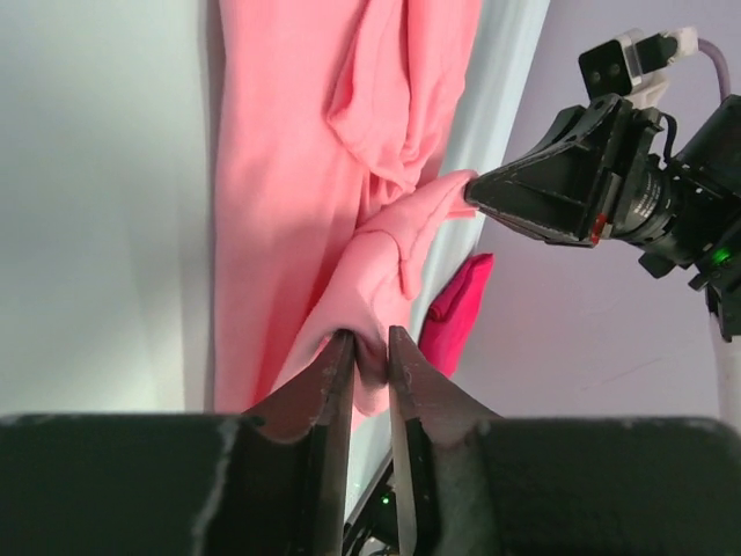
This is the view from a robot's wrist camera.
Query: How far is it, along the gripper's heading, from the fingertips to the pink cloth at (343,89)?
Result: Looking down the gripper's axis, the fingertips are behind the pink cloth at (343,89) by 0.070 m.
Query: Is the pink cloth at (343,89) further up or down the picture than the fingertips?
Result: The pink cloth at (343,89) is further up in the picture.
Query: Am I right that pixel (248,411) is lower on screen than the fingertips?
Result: Yes.
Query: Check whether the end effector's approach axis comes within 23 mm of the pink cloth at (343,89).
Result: No
